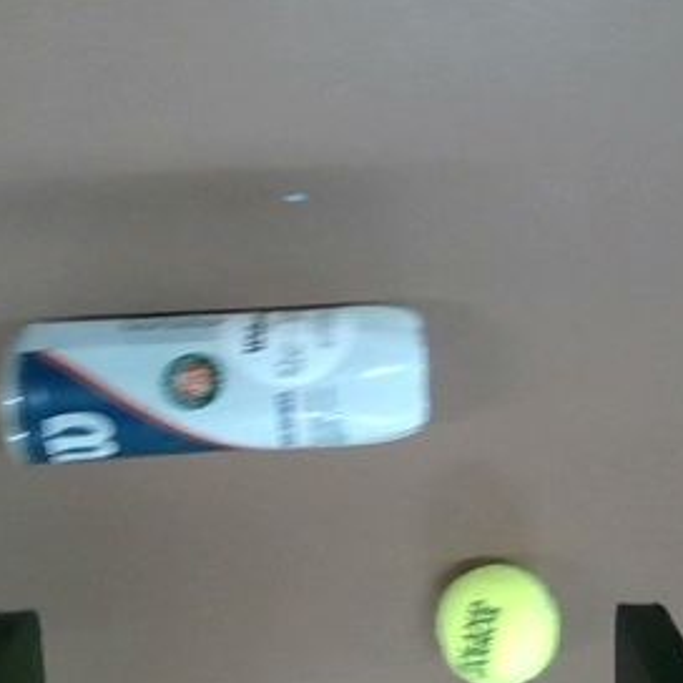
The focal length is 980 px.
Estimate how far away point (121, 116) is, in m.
0.53
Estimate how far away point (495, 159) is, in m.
0.55
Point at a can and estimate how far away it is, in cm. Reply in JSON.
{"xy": [330, 375], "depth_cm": 49.6}
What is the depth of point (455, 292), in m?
0.56
